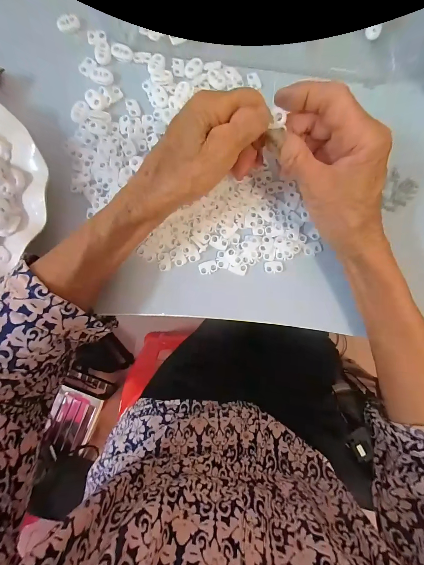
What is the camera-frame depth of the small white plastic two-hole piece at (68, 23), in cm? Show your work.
Edges: (56, 24), (80, 24)
Physical size across the view ≈ 2.4 cm
Size in the image = 80 - 56 = 24 px
Focal length ≈ 260 px
Distance = focal length · physical size / size in the image = 260 · 2.4 / 24 = 26.0 cm
